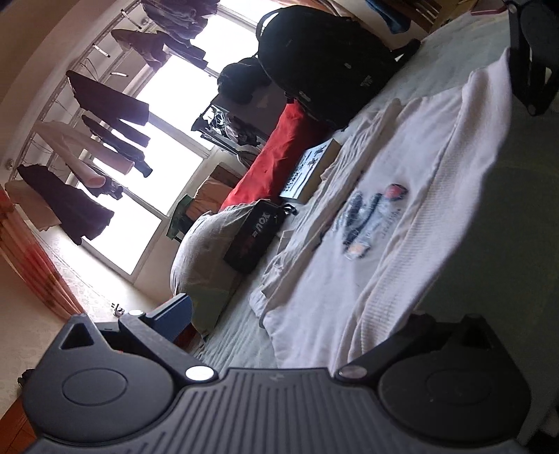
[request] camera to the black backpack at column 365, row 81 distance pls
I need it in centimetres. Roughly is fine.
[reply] around 63 centimetres
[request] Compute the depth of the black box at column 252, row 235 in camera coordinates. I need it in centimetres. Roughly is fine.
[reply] around 72 centimetres
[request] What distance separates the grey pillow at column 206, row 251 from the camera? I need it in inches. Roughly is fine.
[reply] around 31 inches
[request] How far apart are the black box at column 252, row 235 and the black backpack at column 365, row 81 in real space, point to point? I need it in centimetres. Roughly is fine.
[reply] around 56 centimetres
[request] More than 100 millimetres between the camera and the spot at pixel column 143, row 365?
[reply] no
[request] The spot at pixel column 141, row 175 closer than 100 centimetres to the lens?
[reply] no
